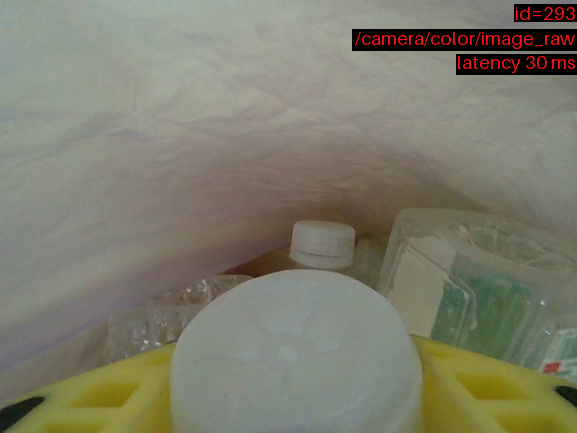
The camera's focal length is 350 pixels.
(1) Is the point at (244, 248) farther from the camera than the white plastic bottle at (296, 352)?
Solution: Yep
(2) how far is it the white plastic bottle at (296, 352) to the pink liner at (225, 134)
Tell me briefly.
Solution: Roughly 2.1 inches.
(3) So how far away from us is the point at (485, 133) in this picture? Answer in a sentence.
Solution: The depth is 3.6 inches.
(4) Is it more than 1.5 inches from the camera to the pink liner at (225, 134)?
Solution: Yep
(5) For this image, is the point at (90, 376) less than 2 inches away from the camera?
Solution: Nope
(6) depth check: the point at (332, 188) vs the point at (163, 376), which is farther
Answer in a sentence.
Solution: The point at (332, 188) is the farther one.
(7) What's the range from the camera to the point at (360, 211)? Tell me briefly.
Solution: Somewhere near 7.0 inches.
